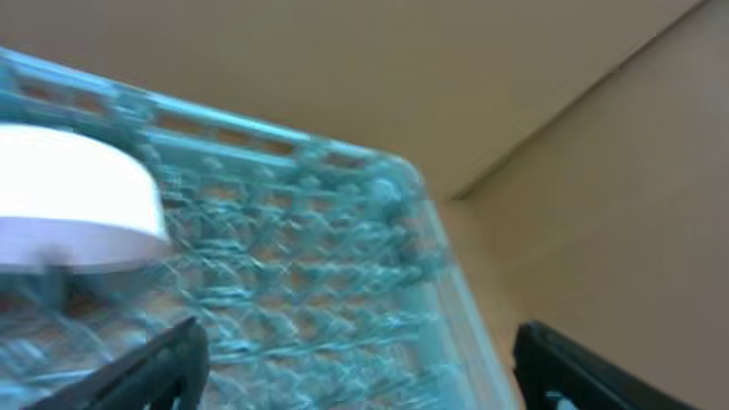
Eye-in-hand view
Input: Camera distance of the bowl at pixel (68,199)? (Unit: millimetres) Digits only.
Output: 184
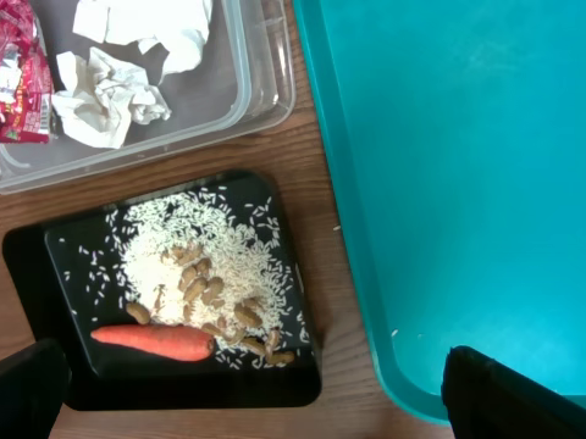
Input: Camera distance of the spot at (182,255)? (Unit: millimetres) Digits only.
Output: 334
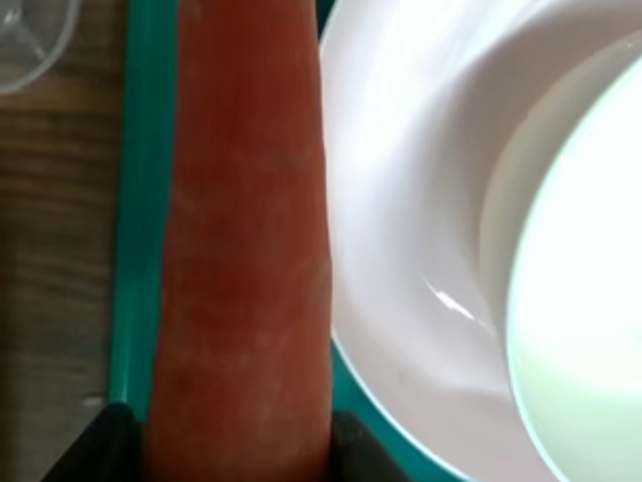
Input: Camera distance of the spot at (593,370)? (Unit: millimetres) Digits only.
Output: 186
